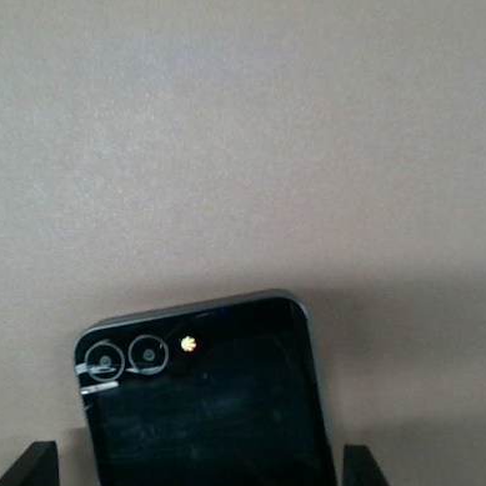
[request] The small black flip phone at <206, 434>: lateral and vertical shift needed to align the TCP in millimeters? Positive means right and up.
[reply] (+2, +18)
